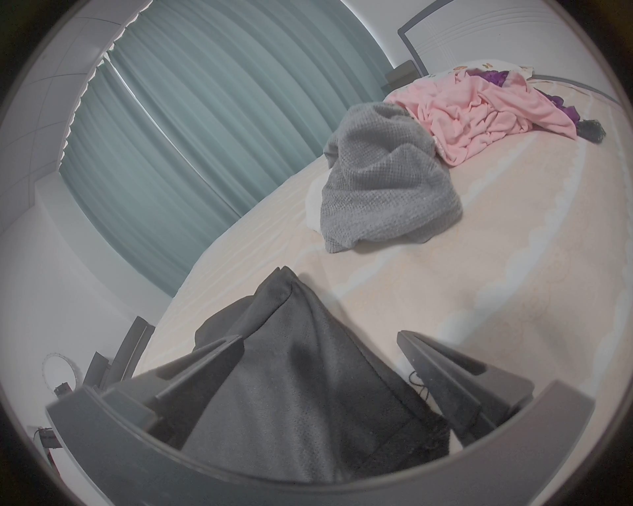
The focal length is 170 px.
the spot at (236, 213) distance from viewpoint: 1.37 metres
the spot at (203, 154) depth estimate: 1.05 metres
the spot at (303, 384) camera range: 0.09 metres
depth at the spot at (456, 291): 0.08 metres
